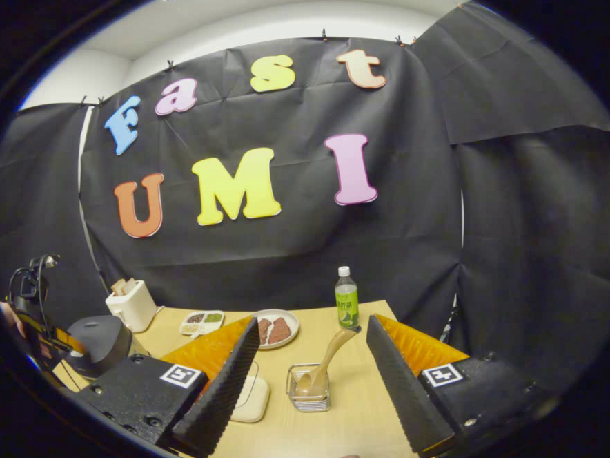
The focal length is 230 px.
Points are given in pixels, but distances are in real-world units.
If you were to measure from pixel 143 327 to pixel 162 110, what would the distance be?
1.088 metres

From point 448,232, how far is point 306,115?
791 mm

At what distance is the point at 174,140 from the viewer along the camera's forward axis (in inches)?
31.30

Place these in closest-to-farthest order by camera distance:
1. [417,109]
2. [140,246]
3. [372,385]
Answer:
[372,385] < [417,109] < [140,246]

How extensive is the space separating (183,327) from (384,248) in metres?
0.836

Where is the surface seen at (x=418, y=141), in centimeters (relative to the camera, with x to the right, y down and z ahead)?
(46.2, -41.1, 75.3)

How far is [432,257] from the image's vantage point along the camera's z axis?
2.584ft

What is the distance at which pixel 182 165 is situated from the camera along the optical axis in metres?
0.821

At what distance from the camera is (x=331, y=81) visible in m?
0.761

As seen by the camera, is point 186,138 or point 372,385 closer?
point 372,385

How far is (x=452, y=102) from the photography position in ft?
2.065

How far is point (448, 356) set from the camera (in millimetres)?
74

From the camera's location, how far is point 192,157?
0.818 metres

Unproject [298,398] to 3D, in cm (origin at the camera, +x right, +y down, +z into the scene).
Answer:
(-1.4, 34.4, 28.2)

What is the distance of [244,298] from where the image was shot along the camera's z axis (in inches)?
34.51

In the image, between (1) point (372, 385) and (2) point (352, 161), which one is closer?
(1) point (372, 385)

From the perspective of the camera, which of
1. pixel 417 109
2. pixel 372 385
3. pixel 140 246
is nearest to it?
pixel 372 385

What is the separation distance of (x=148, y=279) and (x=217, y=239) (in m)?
0.459

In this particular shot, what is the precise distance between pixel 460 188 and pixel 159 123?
1.393 metres

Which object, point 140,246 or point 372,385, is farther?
point 140,246

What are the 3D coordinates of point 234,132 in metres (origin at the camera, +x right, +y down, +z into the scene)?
(-0.296, -0.456, 0.805)

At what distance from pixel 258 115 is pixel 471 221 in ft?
3.264

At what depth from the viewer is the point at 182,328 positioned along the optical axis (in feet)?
2.060
